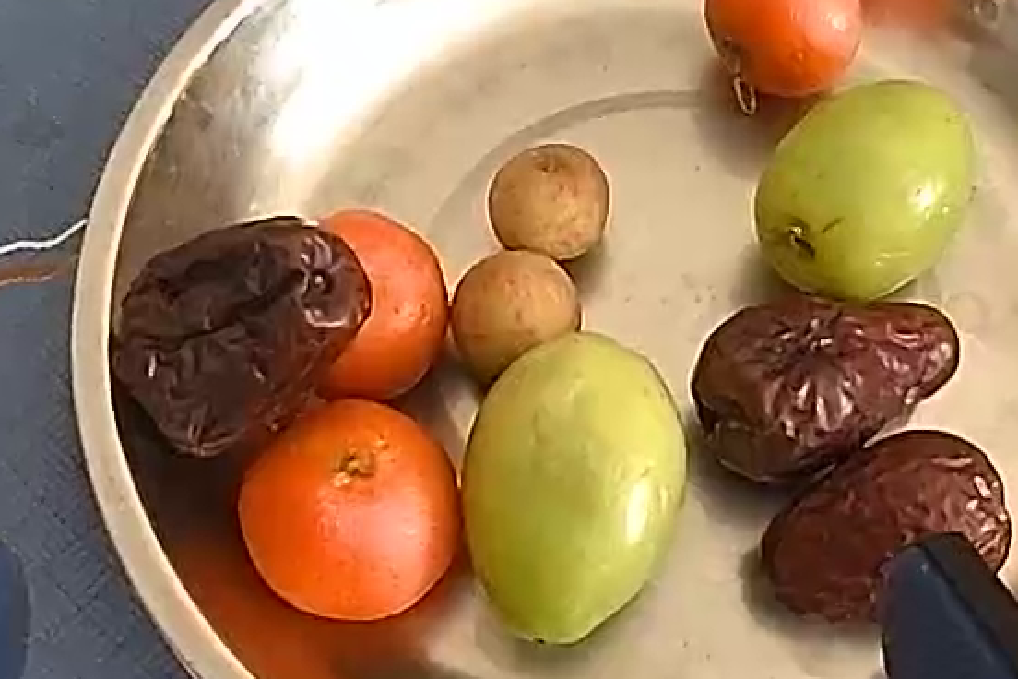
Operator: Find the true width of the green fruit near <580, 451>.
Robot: About 37 mm.
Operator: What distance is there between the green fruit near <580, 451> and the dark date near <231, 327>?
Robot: Straight line: 60 mm.
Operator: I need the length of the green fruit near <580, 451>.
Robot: My estimate is 52 mm.
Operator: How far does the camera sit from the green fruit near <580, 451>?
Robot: About 182 mm from the camera.
